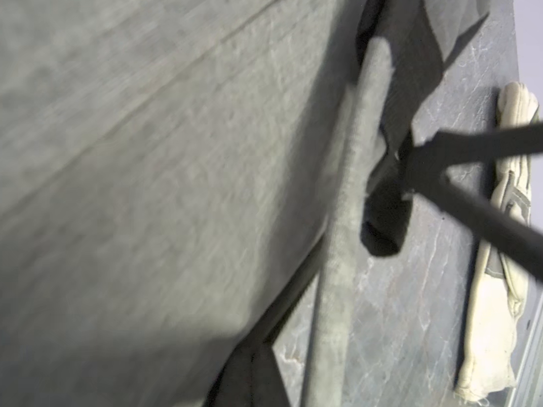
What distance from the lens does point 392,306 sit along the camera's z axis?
0.194m

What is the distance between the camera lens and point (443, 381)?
9.88 inches

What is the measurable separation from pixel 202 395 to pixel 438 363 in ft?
0.668

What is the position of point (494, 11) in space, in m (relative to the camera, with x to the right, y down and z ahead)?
(0.197, -0.162, 0.306)

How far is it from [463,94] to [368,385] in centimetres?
20.2

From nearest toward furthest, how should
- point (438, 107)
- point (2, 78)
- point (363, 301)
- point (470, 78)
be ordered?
1. point (2, 78)
2. point (363, 301)
3. point (438, 107)
4. point (470, 78)

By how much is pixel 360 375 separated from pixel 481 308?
0.529ft

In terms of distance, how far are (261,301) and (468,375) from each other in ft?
0.762

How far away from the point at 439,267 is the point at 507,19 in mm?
257

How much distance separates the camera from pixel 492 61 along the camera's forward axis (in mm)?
305

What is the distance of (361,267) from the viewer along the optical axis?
0.168m

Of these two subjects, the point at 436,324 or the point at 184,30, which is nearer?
the point at 184,30

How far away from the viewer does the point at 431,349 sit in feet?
0.771

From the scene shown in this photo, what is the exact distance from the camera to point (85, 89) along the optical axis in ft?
0.174

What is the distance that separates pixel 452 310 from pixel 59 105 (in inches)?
10.94

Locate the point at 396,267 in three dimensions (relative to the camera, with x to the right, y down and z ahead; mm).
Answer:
(68, 33, 195)

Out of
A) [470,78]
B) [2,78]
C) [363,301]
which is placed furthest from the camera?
[470,78]

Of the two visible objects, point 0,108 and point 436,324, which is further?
point 436,324

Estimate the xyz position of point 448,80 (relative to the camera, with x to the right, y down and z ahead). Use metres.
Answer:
(0.119, -0.079, 0.233)

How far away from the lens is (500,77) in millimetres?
325

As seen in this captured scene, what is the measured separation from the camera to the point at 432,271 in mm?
232

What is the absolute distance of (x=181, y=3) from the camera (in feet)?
0.198

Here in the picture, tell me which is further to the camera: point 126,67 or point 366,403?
point 366,403
